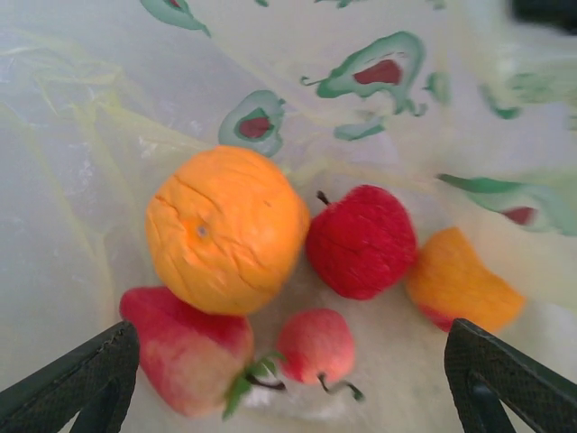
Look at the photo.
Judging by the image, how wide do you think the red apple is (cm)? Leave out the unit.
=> 6.4
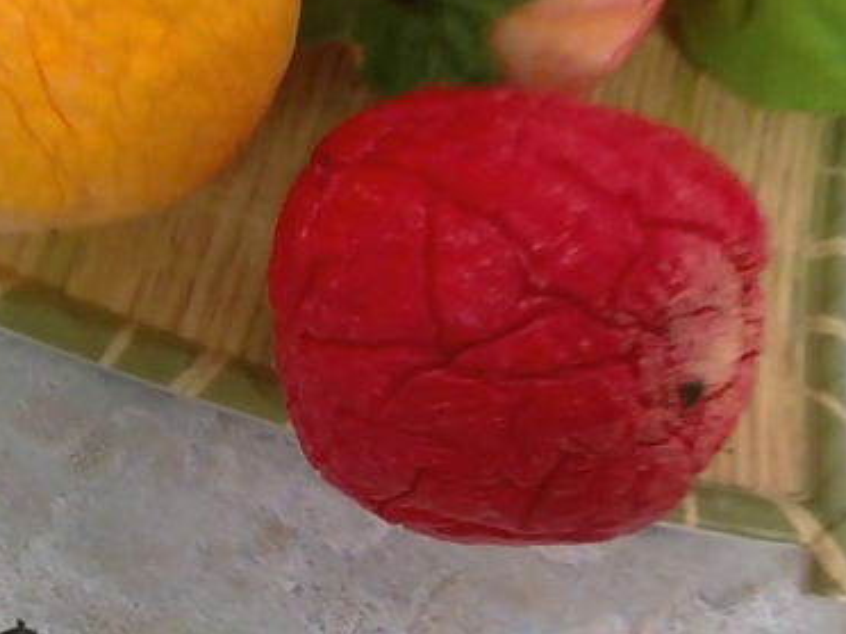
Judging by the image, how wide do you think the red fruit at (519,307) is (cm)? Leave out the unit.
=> 6.6
